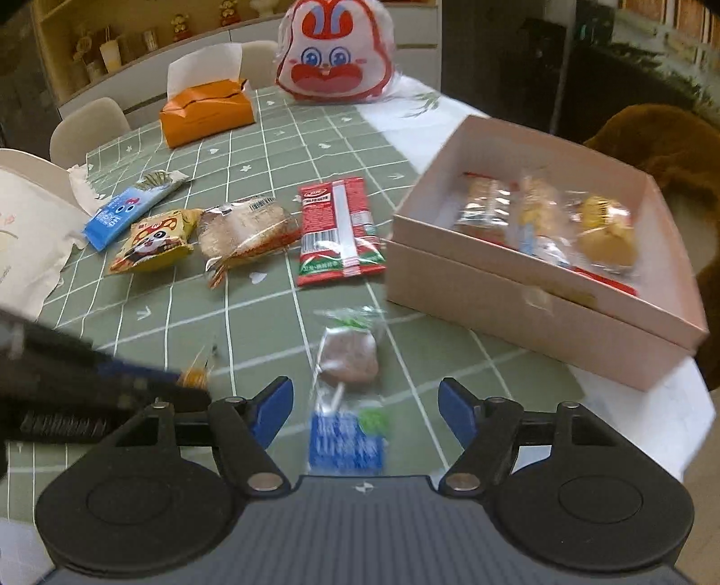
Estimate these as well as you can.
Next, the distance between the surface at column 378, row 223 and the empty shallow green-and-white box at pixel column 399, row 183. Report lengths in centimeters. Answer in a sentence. I can't find the empty shallow green-and-white box in this picture.
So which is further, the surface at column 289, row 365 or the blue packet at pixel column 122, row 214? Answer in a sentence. I think the blue packet at pixel column 122, row 214.
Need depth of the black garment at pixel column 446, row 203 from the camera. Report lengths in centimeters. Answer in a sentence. I don't see the black garment anywhere in the frame.
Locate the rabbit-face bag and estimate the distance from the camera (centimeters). column 335, row 54, 43.4cm
